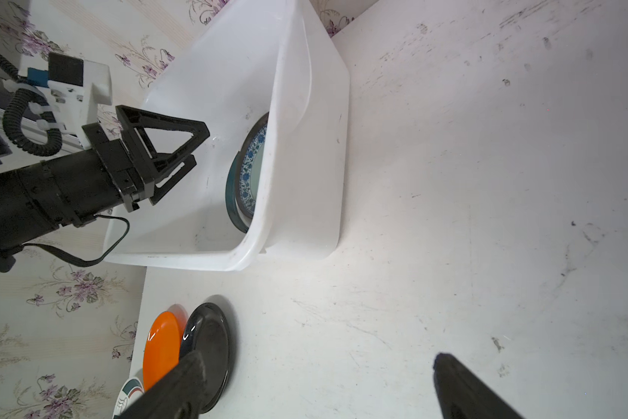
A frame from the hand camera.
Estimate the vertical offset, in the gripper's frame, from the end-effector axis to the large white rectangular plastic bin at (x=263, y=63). It's 120mm up.
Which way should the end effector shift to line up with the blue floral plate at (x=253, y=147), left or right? Pretty sure it's left.
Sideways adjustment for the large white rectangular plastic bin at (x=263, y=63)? It's 82mm left.
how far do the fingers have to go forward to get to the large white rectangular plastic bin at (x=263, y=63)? Still 387mm.
